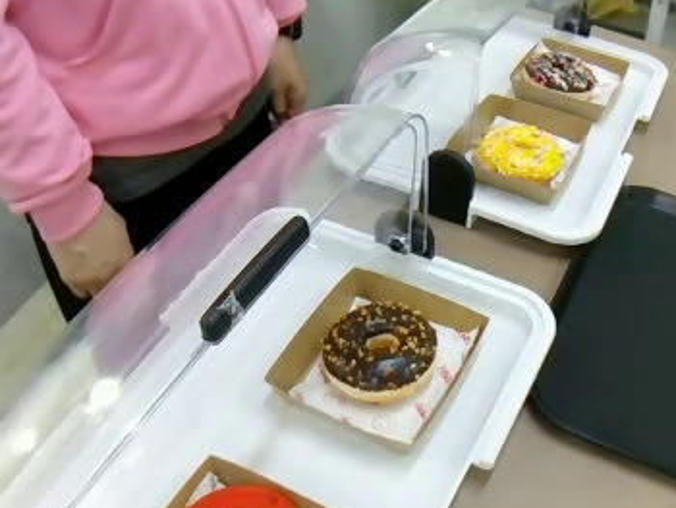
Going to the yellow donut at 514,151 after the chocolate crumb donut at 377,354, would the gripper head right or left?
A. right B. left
A
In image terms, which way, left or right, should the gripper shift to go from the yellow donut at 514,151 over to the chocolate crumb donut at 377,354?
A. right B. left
B
